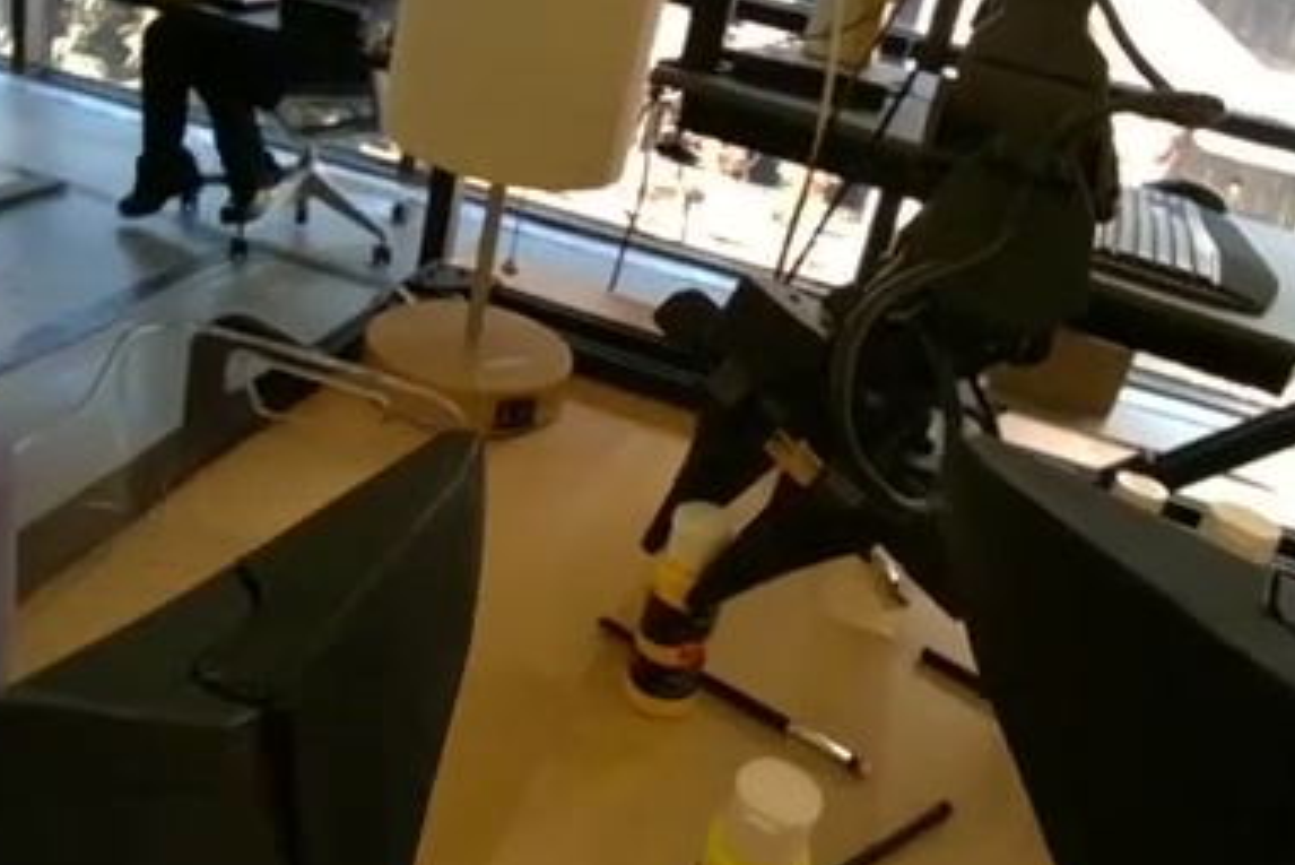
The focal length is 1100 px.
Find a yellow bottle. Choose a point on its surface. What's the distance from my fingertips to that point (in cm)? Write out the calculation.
Where the fingertips would meet: at (712, 480), depth ≈ 11.0 cm
Yellow bottle: at (672, 632), depth ≈ 48.2 cm
Ahead = object depth − fingertip depth = 48.2 − 11.0 = 37.2 cm
Right of the fingertips ≈ 1.7 cm
Down from the fingertips ≈ 13.2 cm
Total distance = √(ahead² + right² + down²) = √(37.2² + 1.7² + 13.2²) = 39.5 cm
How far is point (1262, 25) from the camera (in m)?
3.022
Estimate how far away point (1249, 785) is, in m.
0.063
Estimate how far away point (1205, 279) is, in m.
1.099
